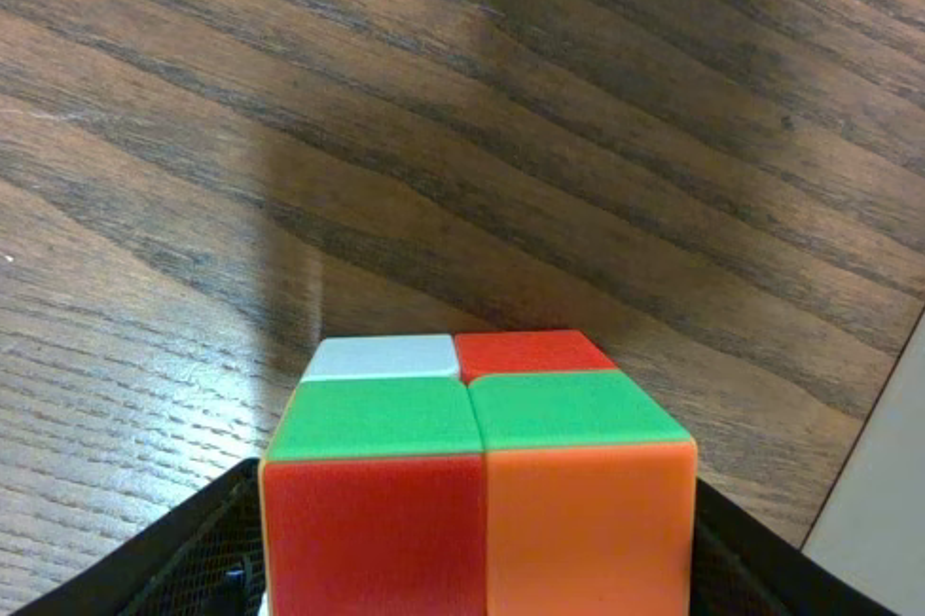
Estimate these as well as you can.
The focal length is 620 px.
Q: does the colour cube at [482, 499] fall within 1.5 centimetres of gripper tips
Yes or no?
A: No.
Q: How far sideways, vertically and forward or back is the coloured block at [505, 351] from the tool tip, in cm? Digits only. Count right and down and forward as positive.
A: [+1.0, -1.4, +1.8]
